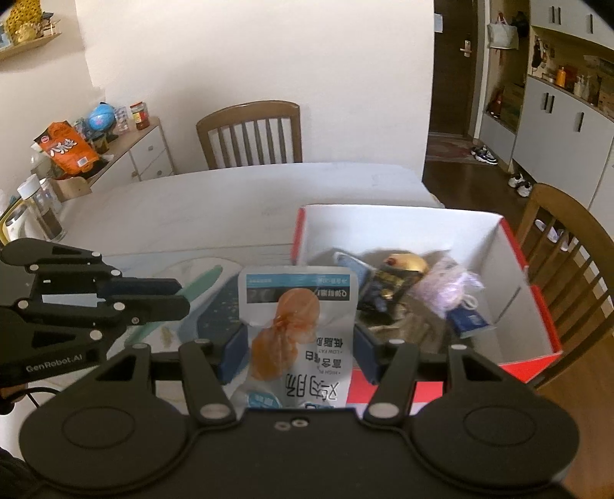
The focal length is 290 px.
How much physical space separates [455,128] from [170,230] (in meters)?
2.930

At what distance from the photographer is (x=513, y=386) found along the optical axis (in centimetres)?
5.5

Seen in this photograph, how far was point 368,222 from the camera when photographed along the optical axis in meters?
0.339

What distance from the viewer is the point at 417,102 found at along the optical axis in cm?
101.3

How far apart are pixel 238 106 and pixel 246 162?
10.65 inches

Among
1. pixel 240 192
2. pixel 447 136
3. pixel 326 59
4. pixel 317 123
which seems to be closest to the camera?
pixel 240 192

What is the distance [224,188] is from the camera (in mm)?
583

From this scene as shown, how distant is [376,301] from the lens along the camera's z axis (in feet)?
0.944

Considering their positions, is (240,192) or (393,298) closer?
(393,298)

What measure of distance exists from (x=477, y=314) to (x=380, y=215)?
16.9cm

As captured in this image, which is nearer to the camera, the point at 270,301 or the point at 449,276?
the point at 270,301

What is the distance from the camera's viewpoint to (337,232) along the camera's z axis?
0.354 meters

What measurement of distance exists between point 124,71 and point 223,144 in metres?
0.634

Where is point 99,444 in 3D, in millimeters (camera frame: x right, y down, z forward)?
(-41, 36, 38)

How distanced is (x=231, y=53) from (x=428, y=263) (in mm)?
1084

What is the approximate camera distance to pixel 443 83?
2.053 meters

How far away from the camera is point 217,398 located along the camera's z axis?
0.198 ft

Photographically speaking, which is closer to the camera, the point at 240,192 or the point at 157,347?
the point at 157,347

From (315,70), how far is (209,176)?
696 mm

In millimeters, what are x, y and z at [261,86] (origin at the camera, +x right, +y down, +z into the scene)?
(-169, -721, 999)

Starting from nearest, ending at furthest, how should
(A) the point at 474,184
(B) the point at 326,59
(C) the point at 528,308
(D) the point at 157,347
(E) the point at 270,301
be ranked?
(E) the point at 270,301, (C) the point at 528,308, (D) the point at 157,347, (B) the point at 326,59, (A) the point at 474,184

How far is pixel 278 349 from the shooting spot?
0.387 ft

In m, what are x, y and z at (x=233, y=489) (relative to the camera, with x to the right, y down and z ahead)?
(-0.012, 0.038, 0.036)
